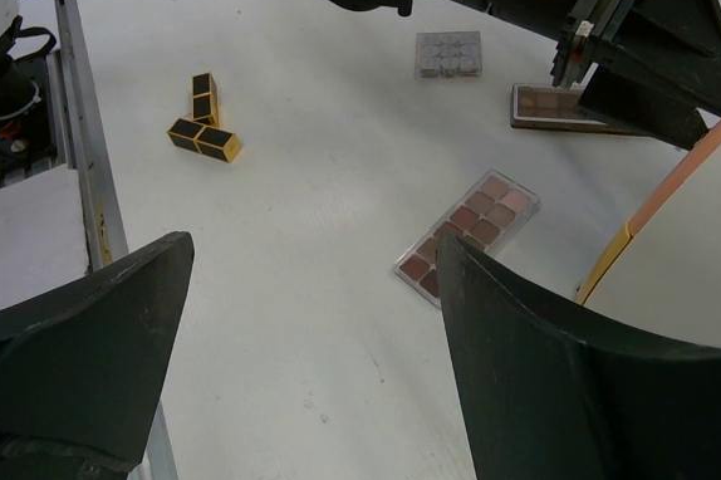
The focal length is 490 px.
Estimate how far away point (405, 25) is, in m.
0.59
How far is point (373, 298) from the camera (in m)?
0.39
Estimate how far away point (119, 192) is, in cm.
49.6
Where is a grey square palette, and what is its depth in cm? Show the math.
Position in the image: (450, 55)
Edge pixels: (416, 56), (480, 53)
Size in pixels = √((480 − 416)² + (56 − 53)²) = 64 px
Actual size ≈ 6.8 cm
Depth = focal length × actual size / size in pixels = 490 × 6.8 / 64 = 52.1 cm
